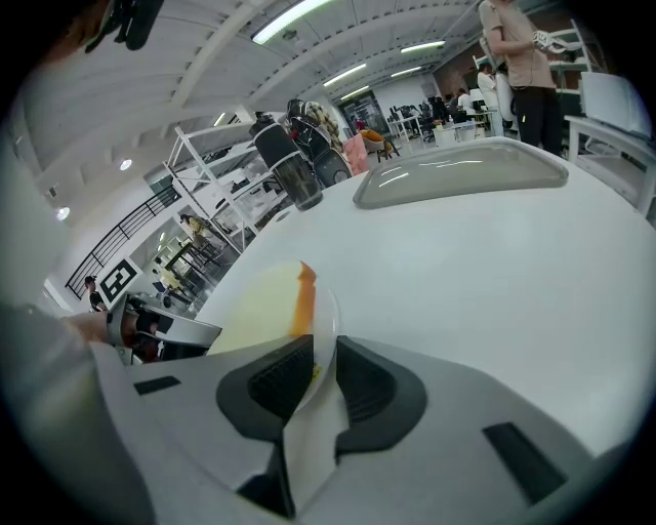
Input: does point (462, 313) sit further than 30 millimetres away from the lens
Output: yep
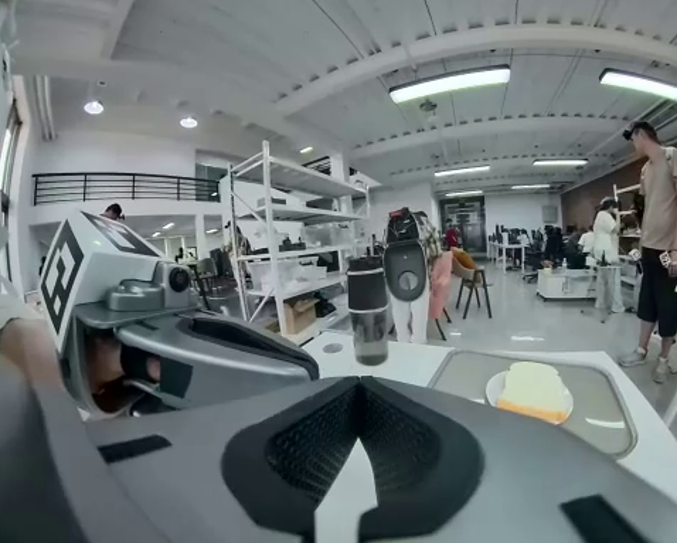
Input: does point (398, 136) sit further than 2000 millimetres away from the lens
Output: yep
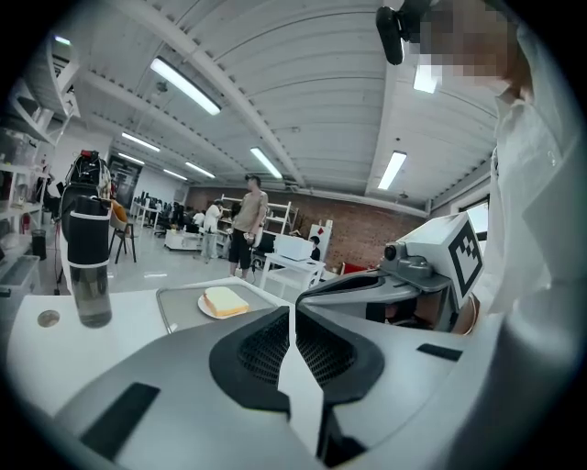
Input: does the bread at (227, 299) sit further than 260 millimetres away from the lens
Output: yep
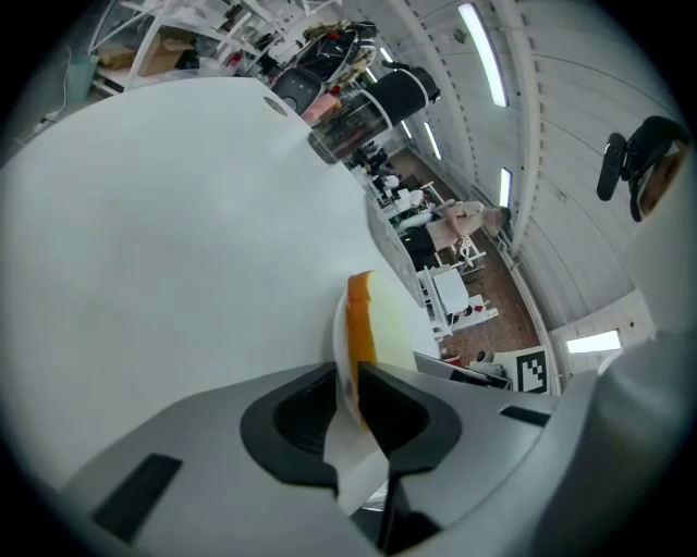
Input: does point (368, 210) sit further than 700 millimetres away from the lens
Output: nope
